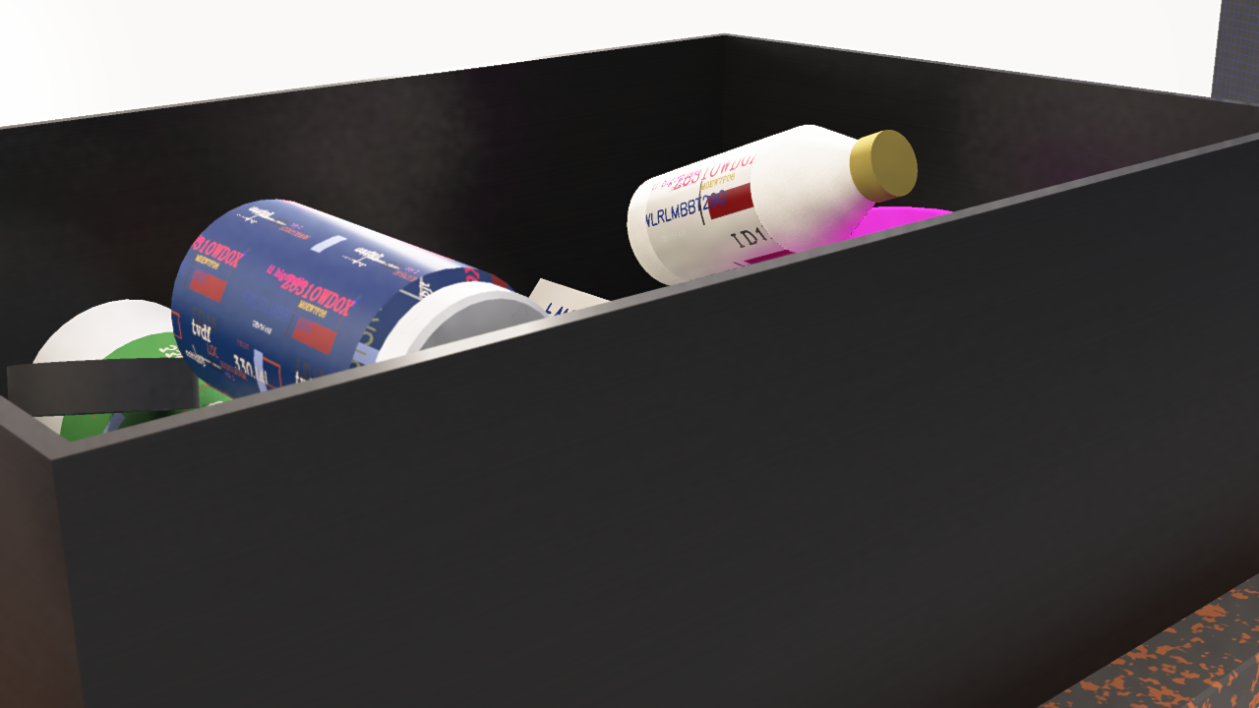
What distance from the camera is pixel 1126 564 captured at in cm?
68.1

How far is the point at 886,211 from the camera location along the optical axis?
847 millimetres

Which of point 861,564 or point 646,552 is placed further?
point 861,564

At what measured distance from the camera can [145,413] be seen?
64.5 cm

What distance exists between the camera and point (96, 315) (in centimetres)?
70.6

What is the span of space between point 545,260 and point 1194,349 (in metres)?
0.40

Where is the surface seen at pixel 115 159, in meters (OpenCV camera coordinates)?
(-0.242, -0.091, 0.749)

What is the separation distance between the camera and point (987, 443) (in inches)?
23.09

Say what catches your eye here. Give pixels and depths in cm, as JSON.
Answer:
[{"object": "bottle", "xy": [764, 201], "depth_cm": 72.6}]

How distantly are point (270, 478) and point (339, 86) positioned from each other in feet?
1.55

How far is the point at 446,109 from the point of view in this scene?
867 mm

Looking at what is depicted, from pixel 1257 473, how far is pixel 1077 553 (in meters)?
0.15

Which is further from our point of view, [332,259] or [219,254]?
[219,254]

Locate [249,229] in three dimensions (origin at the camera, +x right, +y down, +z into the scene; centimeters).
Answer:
(-12.5, -4.1, 52.4)

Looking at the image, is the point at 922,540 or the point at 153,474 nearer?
the point at 153,474

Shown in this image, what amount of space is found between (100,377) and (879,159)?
33.7cm

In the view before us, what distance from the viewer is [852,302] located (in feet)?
1.69

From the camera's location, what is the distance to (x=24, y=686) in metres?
0.40
